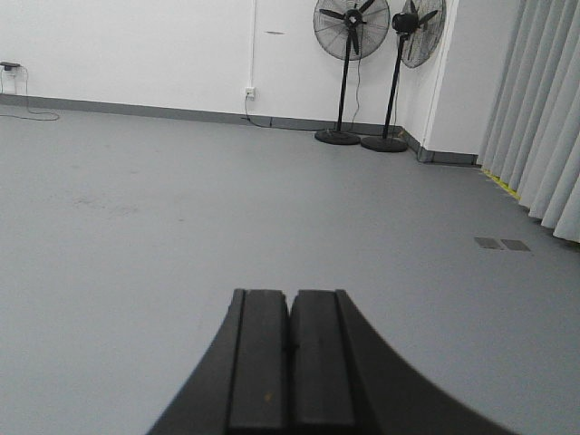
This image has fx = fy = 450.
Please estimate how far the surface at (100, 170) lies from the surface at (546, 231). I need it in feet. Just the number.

8.5

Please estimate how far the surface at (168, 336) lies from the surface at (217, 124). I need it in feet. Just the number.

9.3

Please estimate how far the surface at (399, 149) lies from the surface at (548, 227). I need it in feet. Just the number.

4.9

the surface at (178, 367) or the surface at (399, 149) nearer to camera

surface at (178, 367)

